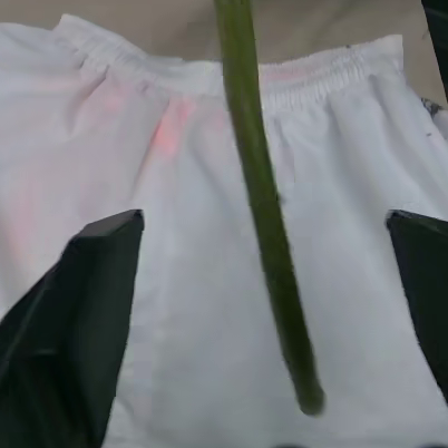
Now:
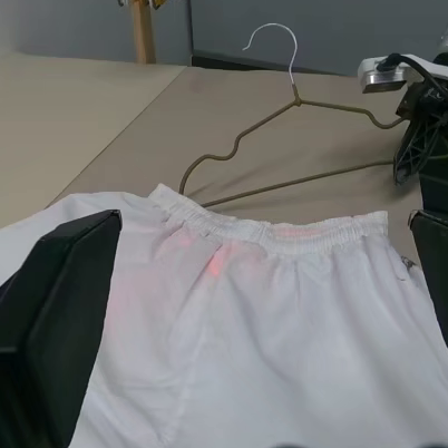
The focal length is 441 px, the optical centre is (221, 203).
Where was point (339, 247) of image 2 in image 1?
[337, 95]
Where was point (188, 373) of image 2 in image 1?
[155, 304]
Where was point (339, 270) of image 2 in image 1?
[340, 127]
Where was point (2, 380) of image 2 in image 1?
on the gripper
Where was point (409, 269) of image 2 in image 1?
[434, 117]
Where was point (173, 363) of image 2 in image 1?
hidden
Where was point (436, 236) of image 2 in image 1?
on the gripper
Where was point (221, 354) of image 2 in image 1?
[197, 271]
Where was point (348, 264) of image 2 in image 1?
[351, 119]
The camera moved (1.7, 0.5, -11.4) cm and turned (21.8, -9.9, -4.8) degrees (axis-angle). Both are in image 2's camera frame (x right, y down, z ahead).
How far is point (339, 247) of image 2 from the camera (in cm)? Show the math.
In image 1: (337, 95)
Lens distortion: small
Without the rotation = (337, 95) rotated by (-21.8, 9.9, 4.8) degrees = (423, 278)
Parallax in x = 423 - 339 = 84 px
Pixels from centre = 423 - 221 = 202 px
Depth = (focal length * move right - pixels from centre * move ahead) / parallax = (441 * 1.7 - 202 * (-11.4)) / 84 = (749.7 - (-2302.8)) / 84 = 3052.5 / 84 = 36.3 cm
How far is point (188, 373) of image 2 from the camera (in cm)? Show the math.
In image 1: (155, 304)
Lens distortion: small
Without the rotation = (155, 304) rotated by (-21.8, 9.9, 4.8) degrees = (210, 501)
Parallax in y = 501 - 373 = 128 px
Pixels from centre = 501 - 203 = 298 px
Depth = (focal length * move down - pixels from centre * move ahead) / parallax = (441 * 0.5 - 298 * (-11.4)) / 128 = (220.5 - (-3397.2)) / 128 = 3617.7 / 128 = 28.3 cm
